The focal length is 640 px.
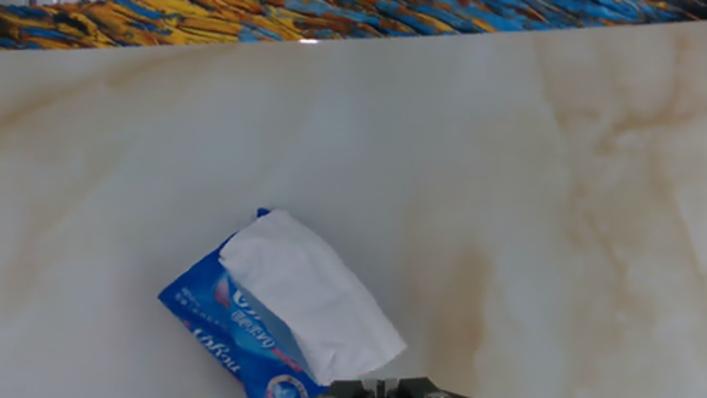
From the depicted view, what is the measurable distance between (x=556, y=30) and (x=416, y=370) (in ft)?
0.96

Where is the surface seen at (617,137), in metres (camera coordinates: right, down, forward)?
(0.211, -0.049, 0.509)

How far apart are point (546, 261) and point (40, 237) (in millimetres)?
383

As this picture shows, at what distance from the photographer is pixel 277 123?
19.85 inches

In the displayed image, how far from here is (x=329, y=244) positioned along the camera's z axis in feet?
1.62

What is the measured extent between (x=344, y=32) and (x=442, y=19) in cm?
7.9

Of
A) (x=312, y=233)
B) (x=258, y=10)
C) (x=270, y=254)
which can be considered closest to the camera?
(x=270, y=254)

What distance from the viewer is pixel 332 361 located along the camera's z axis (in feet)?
1.40

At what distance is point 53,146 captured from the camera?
49.8 centimetres

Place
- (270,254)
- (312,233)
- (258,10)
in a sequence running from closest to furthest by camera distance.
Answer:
1. (270,254)
2. (312,233)
3. (258,10)

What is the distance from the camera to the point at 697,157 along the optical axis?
50.8 cm

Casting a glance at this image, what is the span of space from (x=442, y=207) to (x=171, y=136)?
21.4cm

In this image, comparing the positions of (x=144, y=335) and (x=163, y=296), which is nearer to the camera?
(x=163, y=296)

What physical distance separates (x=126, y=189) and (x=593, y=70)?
37.6cm

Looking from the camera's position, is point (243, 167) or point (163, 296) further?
point (243, 167)

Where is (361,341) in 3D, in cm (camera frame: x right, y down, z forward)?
(0.5, 9.6, 43.2)

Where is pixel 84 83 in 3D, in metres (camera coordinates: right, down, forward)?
(-0.202, -0.087, 0.503)

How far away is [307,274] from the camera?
1.454 feet

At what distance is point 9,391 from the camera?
18.78 inches

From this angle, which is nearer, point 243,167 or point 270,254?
point 270,254

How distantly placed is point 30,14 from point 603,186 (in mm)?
461

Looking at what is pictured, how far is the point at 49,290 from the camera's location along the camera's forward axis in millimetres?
486

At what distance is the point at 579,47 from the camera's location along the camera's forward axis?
1.693ft
